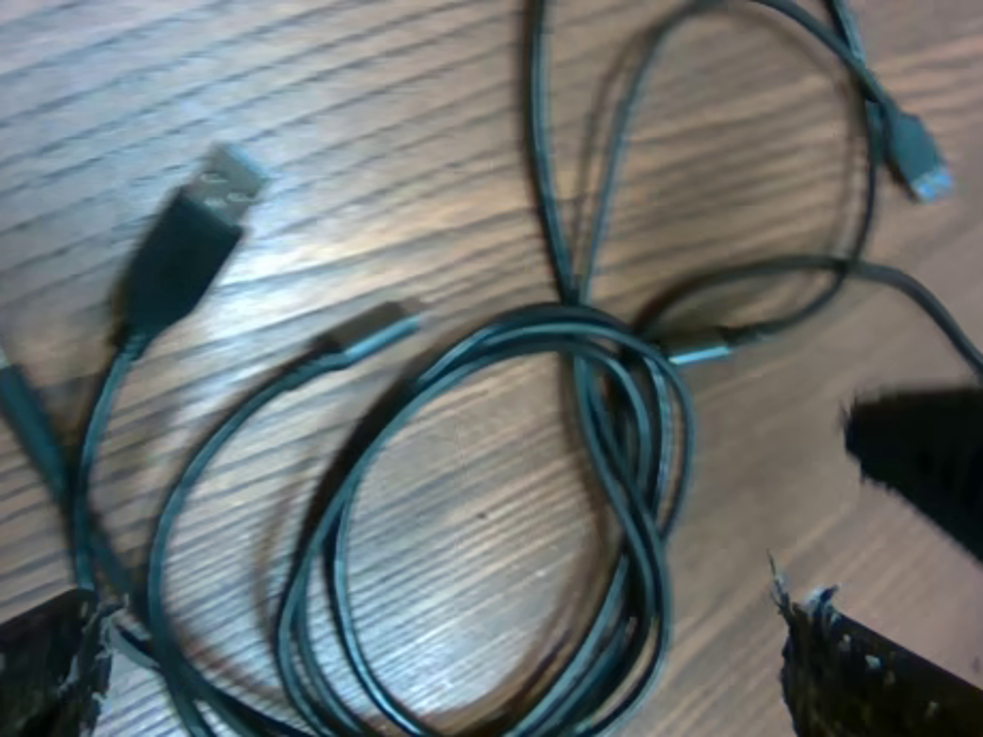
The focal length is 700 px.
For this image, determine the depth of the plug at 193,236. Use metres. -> Depth: 0.146 metres.
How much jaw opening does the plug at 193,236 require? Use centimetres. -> Something like 1.6 centimetres.
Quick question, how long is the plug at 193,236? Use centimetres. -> I make the plug at 193,236 about 5.2 centimetres.
